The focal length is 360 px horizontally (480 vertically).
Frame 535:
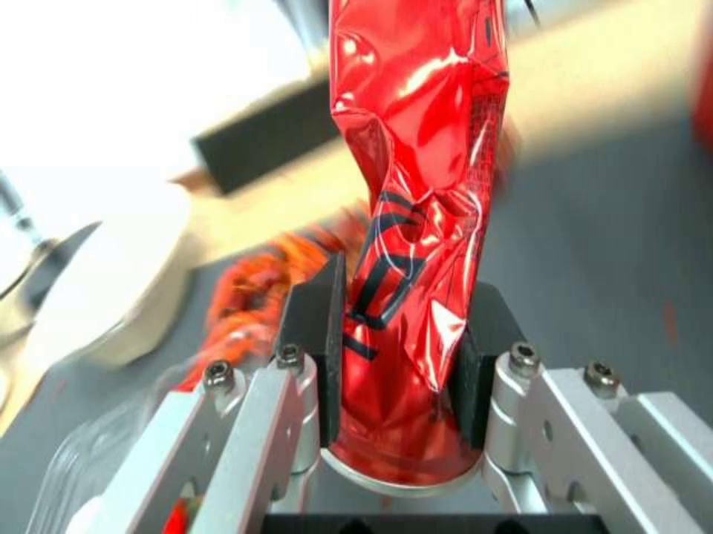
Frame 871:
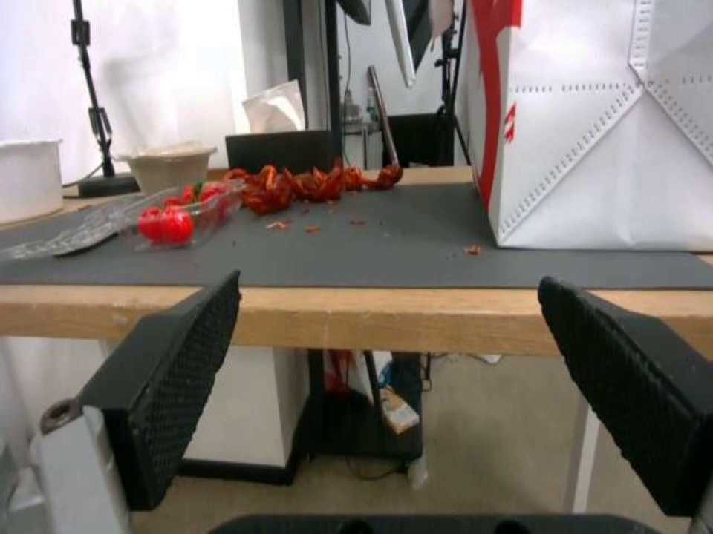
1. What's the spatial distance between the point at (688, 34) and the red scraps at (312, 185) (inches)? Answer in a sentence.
I get 16.7 in.
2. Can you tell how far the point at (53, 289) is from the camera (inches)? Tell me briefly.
Somewhere near 11.9 in.
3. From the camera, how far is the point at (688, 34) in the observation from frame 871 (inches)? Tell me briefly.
10.2 in, roughly.
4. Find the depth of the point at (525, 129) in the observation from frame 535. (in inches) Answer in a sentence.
It's roughly 11.9 in from the lens.
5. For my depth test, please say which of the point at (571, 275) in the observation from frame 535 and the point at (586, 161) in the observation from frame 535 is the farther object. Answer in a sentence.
The farther one is the point at (586, 161) in the observation from frame 535.
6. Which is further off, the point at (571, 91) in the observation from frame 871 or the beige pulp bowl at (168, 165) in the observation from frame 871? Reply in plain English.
The beige pulp bowl at (168, 165) in the observation from frame 871, by depth.
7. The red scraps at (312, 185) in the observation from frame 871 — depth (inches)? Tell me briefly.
21.6 in from the camera.
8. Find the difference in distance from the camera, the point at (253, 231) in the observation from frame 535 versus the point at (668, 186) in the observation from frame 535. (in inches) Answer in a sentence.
My estimate is 7.1 in.
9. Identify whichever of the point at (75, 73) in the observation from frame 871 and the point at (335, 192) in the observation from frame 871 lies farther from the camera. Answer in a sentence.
The more distant is the point at (75, 73) in the observation from frame 871.
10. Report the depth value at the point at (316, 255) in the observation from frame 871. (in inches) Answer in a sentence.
It's about 13.2 in away.
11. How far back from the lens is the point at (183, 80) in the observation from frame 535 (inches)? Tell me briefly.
Roughly 18.7 in.
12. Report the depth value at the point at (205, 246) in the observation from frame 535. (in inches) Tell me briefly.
About 16.6 in from the camera.
